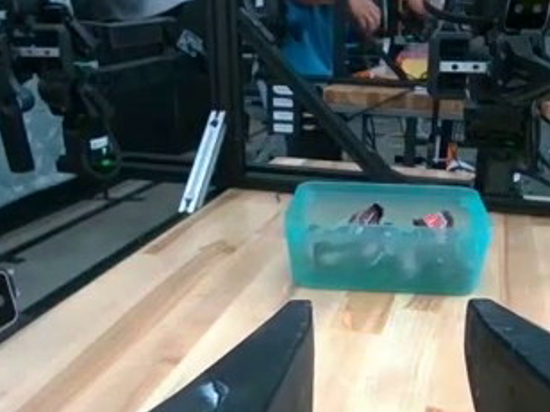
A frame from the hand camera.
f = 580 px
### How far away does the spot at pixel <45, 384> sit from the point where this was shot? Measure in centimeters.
40.8 cm

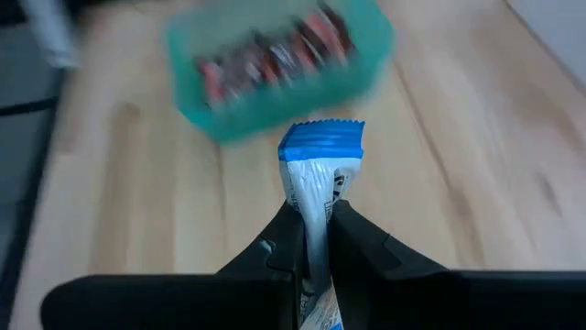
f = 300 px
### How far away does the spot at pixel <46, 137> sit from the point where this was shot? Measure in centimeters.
32.2 cm

